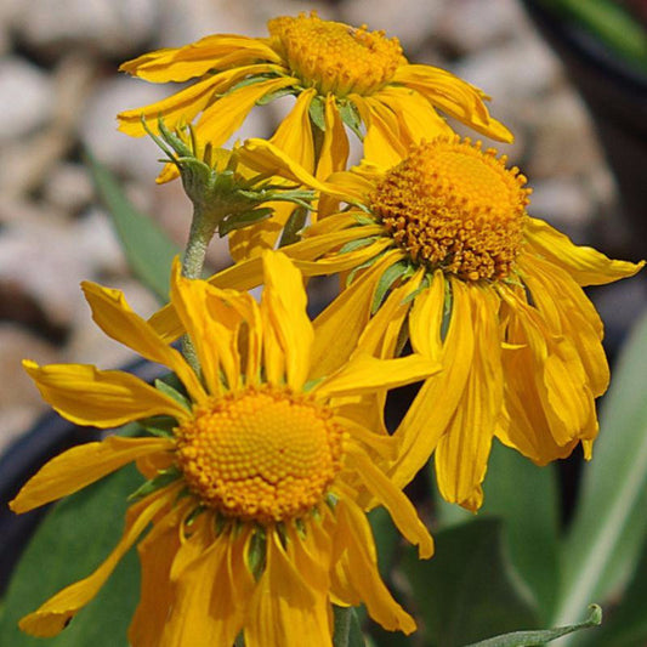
Which is nearer to us in this shot, the drooping petal near (474, 408) or the green leaf near (136, 233)?
Options: the green leaf | the drooping petal
the drooping petal
Please tell me the depth of the surface at (373, 261) as seen from the camera.
Options: 17.3 cm | 12.3 cm | 8.7 cm | 24.4 cm
24.4 cm
Could you estimate how far the yellow daisy-like flower near (458, 304) is from the camera?
Options: 97.9 cm | 24.4 cm | 12.1 cm | 48.8 cm
24.4 cm
